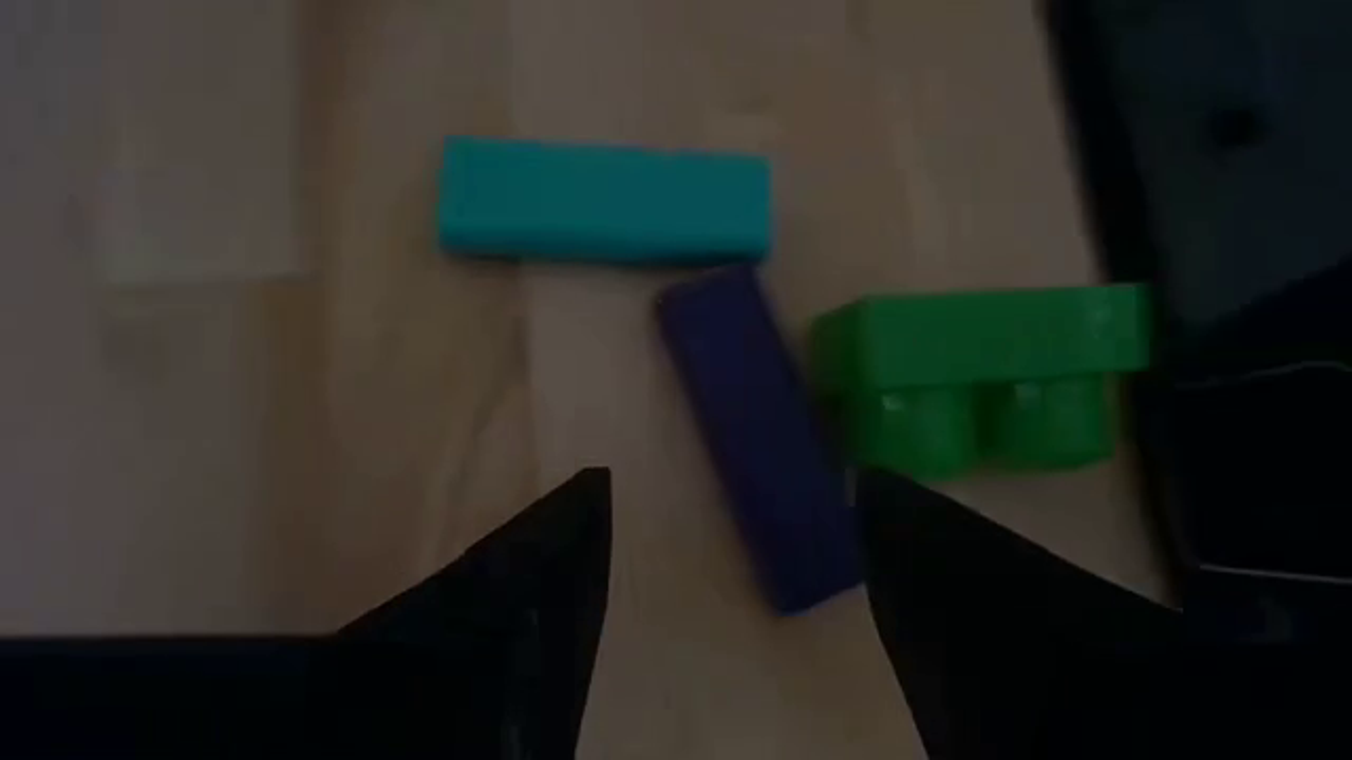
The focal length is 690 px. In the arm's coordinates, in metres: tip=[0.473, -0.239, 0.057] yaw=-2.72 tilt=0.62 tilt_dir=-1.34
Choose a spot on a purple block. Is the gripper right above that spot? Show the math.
Purple block: pixel (755, 431)
Spot straight below the gripper: (697, 524)
Error right in the image ≈ 0.011 m
Error up in the image ≈ 0.019 m
Image right, in the arm's axes = (cos(yaw), sin(yaw)) = (cos(-2.72), sin(-2.72)) = (-0.912, -0.409)
Image up, in the arm's axes = (-sin(yaw), cos(yaw)) = (0.409, -0.912)
Move = error right × image right + error up × image up = 0.011 × (-0.912, -0.409) + 0.019 × (0.409, -0.912) = (-0.002, -0.022) m
Target = tip + move = (0.473, -0.239) + (-0.002, -0.022) = (0.471, -0.261) m
Distance to move = √((-0.002)² + (-0.022)²) = 0.022 m
Lined up (within 0.02 m)? 0.022 ≥ 0.02, so no
